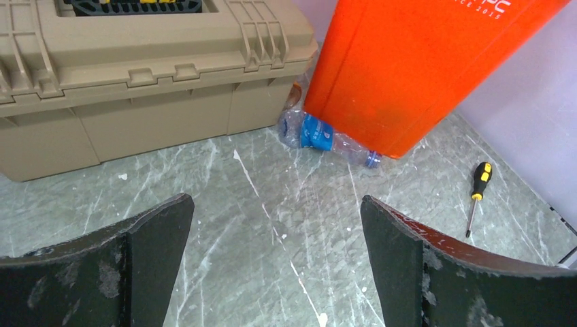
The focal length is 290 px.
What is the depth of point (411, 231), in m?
0.095
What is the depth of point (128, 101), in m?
0.359
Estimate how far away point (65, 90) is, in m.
0.290
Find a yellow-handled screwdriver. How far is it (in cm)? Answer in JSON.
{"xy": [484, 172], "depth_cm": 61.2}
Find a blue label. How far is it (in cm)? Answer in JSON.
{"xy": [315, 133], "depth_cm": 52.4}
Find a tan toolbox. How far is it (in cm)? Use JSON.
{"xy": [125, 85], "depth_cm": 31.7}
